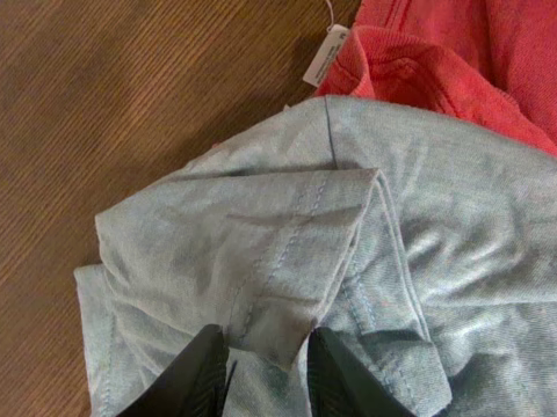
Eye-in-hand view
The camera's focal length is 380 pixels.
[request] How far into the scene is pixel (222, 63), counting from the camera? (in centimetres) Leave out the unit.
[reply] 19.3
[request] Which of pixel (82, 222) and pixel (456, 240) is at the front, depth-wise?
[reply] pixel (456, 240)
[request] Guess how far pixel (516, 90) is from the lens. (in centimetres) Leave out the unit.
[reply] 15.1
